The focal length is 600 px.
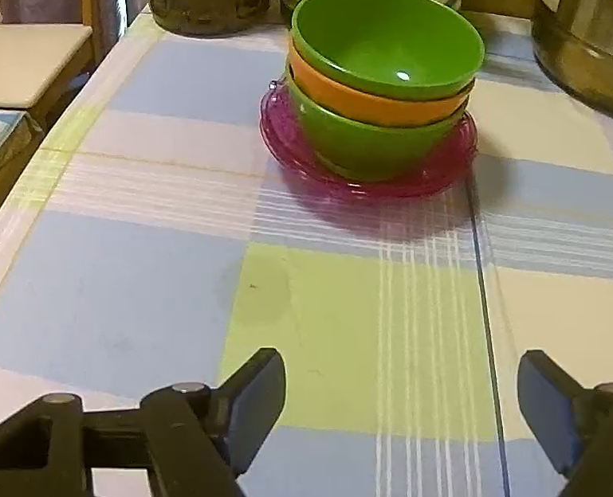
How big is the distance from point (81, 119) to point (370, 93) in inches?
11.58

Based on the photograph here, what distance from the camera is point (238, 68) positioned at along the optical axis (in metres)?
0.604

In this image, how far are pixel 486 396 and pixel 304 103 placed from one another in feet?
0.773

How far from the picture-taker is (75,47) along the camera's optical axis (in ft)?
4.235

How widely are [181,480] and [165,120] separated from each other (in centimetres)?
49.6

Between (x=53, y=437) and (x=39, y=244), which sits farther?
(x=39, y=244)

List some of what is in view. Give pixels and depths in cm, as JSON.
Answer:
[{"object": "checked tablecloth", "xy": [115, 286], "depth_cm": 39.7}]

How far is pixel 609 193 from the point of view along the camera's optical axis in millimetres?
487

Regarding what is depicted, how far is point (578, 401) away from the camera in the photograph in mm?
92

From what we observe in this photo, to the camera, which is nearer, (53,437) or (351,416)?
(53,437)

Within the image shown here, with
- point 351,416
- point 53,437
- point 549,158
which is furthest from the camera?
point 549,158

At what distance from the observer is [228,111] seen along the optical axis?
0.547 meters

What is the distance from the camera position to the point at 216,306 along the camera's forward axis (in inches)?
15.41

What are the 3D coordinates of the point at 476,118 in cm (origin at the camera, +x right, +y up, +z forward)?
(16.8, 13.0, 56.5)

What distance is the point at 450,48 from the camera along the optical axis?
457 millimetres

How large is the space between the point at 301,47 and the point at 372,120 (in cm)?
7.1

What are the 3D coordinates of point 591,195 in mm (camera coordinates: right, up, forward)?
(255, 47, 487)

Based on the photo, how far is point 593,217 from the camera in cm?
46.7
